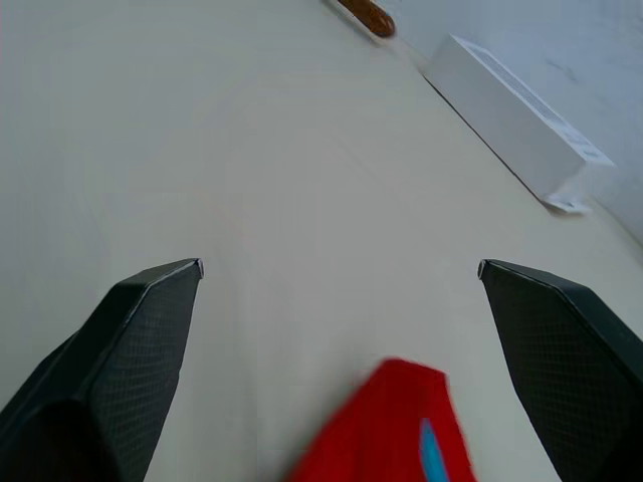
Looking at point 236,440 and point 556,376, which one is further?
point 236,440

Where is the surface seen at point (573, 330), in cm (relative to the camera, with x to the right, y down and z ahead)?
(4.2, 1.6, 6.5)

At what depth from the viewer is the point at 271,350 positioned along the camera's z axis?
0.169 metres

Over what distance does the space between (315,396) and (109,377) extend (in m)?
0.118

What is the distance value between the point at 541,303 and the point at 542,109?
53.9cm

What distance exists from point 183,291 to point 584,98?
2.208ft

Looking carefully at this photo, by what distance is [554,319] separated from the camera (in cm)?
7.1

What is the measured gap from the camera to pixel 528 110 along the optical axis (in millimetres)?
488

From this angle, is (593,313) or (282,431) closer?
(593,313)

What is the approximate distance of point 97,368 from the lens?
0.185 feet

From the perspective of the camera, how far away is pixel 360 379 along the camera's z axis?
0.577ft

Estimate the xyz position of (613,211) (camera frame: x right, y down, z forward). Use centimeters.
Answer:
(43.3, -4.0, 57.9)

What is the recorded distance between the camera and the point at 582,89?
1.872 ft

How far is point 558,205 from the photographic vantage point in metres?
0.453

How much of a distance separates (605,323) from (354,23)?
2.240 feet

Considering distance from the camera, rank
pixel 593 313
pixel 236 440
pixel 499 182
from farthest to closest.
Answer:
pixel 499 182 > pixel 236 440 > pixel 593 313

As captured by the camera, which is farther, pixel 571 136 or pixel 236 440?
pixel 571 136

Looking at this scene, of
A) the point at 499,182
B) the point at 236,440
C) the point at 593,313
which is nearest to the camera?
the point at 593,313

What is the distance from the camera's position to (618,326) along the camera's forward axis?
0.062 m

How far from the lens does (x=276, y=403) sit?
154 mm

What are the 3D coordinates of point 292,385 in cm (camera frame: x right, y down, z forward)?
(-1.2, 6.1, 16.2)

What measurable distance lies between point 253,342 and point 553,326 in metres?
0.124

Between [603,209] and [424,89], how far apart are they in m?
0.293
